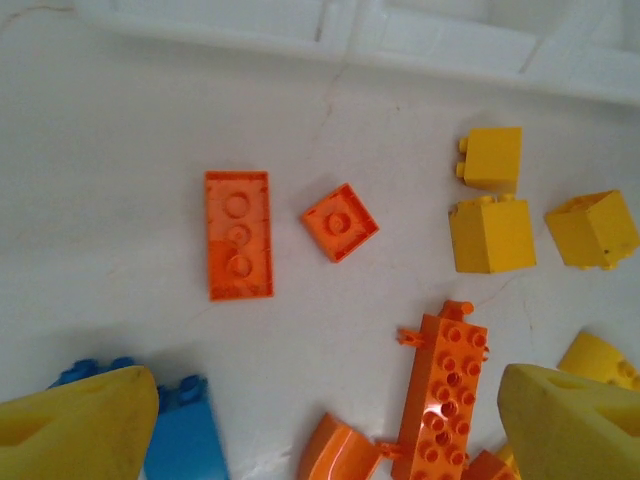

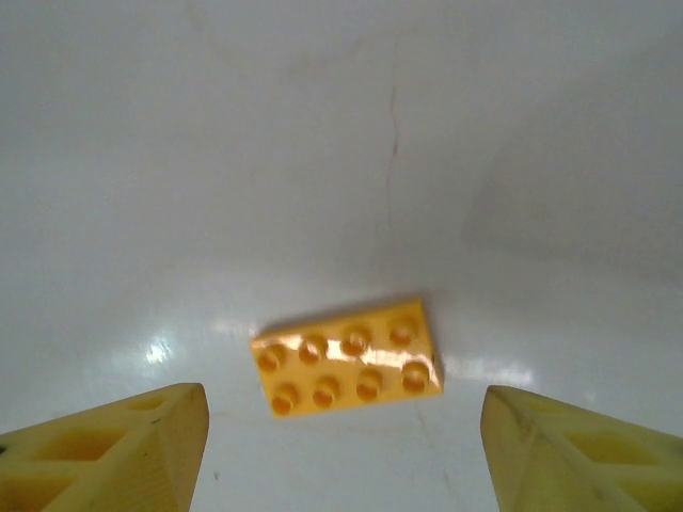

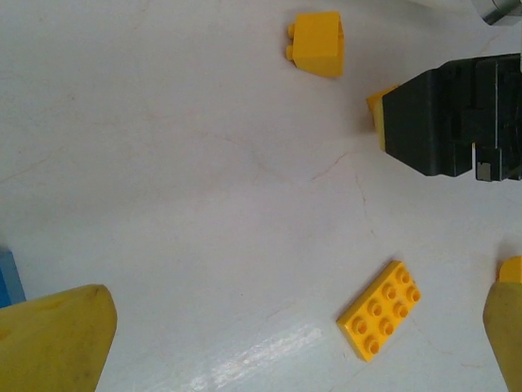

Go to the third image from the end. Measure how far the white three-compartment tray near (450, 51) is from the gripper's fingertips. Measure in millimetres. 187 mm
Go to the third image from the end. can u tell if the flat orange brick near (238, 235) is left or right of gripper Left
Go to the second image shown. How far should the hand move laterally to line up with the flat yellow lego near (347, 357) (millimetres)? Right by 1 mm
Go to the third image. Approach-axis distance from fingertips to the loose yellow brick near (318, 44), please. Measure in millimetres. 176 mm
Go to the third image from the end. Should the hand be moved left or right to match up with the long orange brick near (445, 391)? Right
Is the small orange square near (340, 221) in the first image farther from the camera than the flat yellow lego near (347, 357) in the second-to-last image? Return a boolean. True
